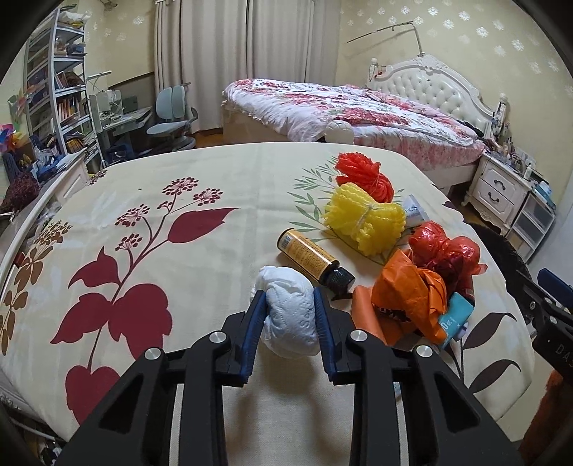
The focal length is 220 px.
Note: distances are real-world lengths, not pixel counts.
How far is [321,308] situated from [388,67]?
3188mm

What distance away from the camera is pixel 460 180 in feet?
4.200

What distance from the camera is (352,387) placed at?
0.381 ft

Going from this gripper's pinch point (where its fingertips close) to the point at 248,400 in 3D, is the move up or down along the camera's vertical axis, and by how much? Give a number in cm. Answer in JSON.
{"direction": "down", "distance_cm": 6.4}

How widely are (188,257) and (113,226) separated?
146 mm

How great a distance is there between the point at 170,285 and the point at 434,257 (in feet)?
0.727

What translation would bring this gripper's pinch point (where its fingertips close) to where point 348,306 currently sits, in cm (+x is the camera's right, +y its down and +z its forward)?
(4.8, 1.6, 3.1)

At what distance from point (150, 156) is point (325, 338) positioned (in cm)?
51.6

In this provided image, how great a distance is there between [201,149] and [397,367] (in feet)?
1.570

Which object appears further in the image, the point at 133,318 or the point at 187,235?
the point at 187,235

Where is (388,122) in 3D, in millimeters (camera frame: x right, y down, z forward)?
(425, -505, 765)

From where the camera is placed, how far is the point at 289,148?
400 millimetres

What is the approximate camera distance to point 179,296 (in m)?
0.162

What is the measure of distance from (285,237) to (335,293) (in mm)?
62

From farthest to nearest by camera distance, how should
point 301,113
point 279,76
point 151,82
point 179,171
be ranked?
point 279,76
point 151,82
point 301,113
point 179,171

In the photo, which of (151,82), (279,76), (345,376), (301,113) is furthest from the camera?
(279,76)

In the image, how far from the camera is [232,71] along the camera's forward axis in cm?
206.6

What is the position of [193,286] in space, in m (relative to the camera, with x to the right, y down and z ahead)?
(-0.079, 0.038, 0.170)

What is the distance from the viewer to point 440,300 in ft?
0.369

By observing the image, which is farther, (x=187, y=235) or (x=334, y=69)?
(x=334, y=69)

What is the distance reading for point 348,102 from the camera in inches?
38.33

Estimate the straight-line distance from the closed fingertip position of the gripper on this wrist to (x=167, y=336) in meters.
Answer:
0.097

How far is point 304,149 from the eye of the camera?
402 millimetres

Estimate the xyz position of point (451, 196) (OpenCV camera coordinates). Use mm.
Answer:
(1505, -405, 1581)

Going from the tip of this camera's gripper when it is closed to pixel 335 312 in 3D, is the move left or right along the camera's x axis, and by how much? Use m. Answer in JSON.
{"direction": "right", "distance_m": 0.021}

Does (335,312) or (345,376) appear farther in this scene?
(335,312)

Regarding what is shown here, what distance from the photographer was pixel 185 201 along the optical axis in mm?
262
